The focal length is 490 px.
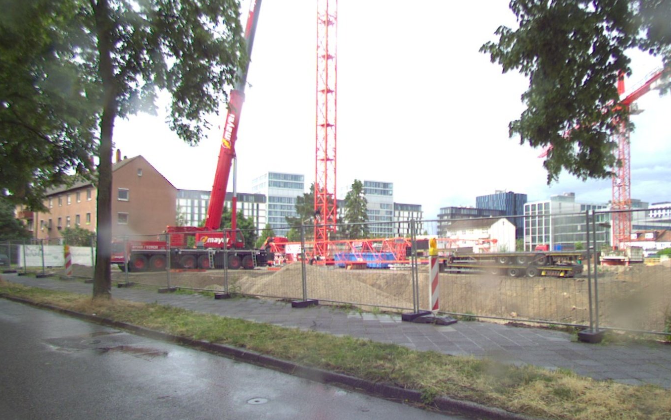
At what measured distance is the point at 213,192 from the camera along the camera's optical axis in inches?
1905

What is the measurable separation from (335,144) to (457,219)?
191 feet

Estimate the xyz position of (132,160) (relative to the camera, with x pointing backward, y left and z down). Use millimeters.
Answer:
(-61737, 24464, -5778)

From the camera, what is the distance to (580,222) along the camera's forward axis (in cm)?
744

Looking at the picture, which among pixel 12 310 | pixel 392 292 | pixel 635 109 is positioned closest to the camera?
pixel 635 109

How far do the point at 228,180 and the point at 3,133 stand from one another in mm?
24391

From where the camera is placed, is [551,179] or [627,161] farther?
[551,179]

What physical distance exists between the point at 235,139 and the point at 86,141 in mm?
27204

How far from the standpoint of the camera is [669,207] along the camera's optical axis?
6.71 metres

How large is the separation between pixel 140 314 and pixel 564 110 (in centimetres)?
946

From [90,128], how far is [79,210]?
42272 mm

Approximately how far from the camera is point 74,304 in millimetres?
13073

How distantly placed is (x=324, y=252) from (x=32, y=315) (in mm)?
52038

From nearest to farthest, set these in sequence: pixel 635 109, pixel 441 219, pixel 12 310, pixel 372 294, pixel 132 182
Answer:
pixel 635 109 < pixel 441 219 < pixel 12 310 < pixel 372 294 < pixel 132 182

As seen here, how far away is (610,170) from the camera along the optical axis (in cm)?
600

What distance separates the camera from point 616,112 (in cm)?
595

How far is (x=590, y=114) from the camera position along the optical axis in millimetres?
6670

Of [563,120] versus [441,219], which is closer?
[563,120]

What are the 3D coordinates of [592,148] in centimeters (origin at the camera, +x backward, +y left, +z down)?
(-626, -333, -77)

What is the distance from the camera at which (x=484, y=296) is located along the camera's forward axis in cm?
3362

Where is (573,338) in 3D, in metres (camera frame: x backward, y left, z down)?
(-23.34, -11.70, 6.13)

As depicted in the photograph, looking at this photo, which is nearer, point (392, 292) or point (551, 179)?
point (551, 179)

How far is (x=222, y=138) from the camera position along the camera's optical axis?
4908cm
